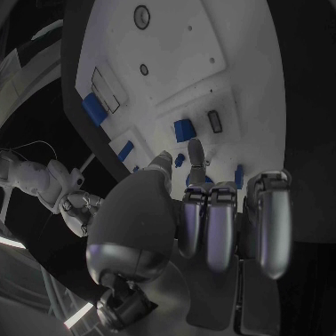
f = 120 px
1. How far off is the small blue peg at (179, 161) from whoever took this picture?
~214 millimeters
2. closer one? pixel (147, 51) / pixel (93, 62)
pixel (147, 51)
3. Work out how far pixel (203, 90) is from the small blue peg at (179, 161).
~112 millimeters
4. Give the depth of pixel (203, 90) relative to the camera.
~123 millimeters
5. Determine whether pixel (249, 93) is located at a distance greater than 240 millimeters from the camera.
no
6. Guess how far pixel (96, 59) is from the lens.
~169 millimeters
